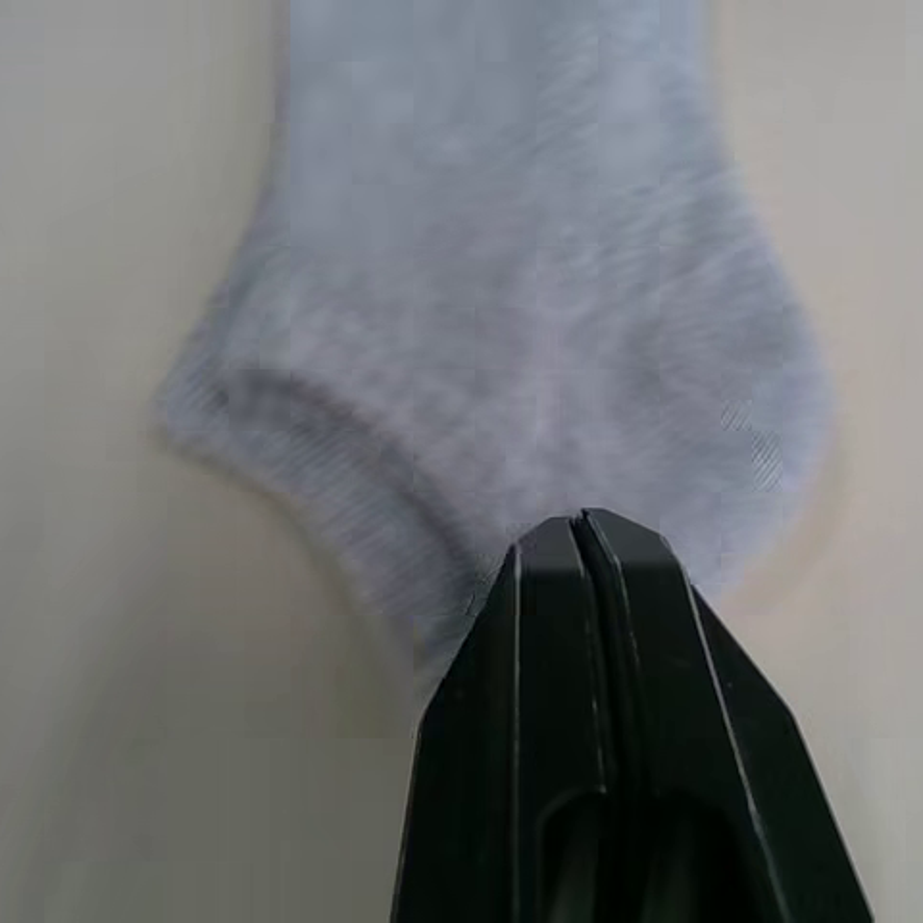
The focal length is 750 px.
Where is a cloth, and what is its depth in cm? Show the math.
Location: (504, 308)
Edges: (162, 415), (751, 215)
Apparent span = sqrt((751 - 162)**2 + (415 - 215)**2) = 622 px
Physical span ~ 10.2 cm
Depth = focal length * physical span / apparent span = 750 * 10.2 / 622 = 12.3 cm
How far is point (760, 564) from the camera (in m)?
0.105
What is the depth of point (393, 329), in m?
0.111
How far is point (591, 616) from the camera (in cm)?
6.8
